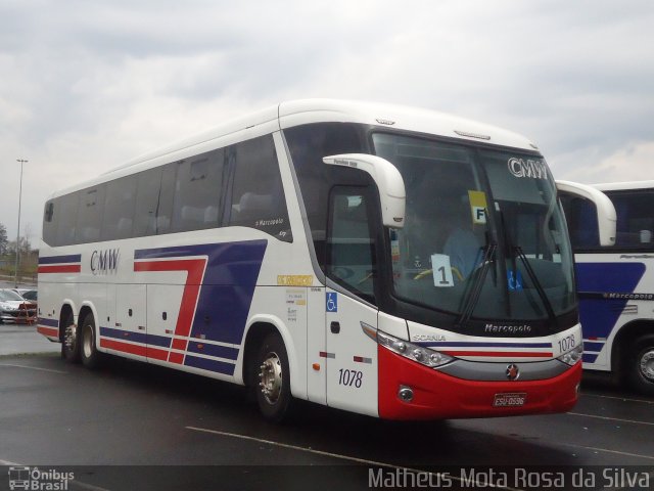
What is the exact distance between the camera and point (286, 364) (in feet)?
32.0

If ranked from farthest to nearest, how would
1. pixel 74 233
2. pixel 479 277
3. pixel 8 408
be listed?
1. pixel 74 233
2. pixel 8 408
3. pixel 479 277

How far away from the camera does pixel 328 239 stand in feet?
29.7

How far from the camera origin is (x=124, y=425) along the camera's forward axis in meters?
10.1

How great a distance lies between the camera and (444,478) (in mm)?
7520

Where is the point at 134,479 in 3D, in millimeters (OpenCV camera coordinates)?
(-1637, 1985, 7359)

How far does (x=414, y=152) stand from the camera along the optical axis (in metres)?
8.83

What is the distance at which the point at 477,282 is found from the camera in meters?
8.30

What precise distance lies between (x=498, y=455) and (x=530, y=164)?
3.17 meters

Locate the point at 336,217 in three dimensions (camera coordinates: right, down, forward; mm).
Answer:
(101, -291, 8977)

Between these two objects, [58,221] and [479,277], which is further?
[58,221]

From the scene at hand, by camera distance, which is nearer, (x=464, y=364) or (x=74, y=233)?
(x=464, y=364)

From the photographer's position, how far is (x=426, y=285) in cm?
818

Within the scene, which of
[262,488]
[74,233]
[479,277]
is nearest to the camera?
[262,488]

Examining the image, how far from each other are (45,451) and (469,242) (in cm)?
464

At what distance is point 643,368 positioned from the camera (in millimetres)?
13555

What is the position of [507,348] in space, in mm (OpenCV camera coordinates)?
(1719, 979, 8250)

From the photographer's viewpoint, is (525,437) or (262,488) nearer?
(262,488)

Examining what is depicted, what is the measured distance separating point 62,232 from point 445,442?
11.4 m

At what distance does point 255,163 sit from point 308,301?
2.21 meters

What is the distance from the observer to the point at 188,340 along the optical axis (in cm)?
1209

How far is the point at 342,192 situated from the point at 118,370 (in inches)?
351

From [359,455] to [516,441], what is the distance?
2004mm
